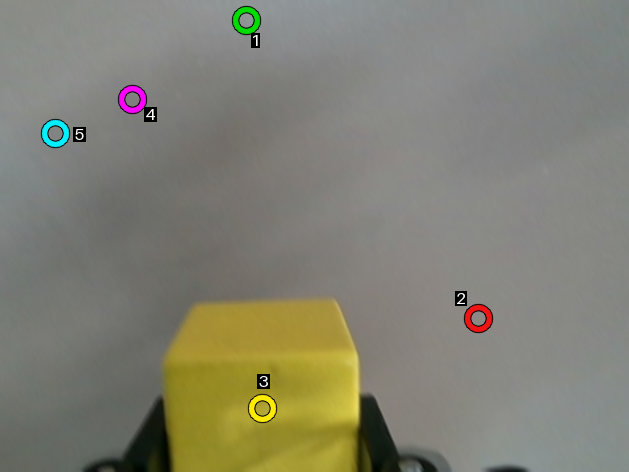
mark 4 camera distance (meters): 0.299
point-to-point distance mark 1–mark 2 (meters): 0.257
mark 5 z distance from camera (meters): 0.303
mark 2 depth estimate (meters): 0.378
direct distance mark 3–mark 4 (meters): 0.225
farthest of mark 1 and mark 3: mark 1
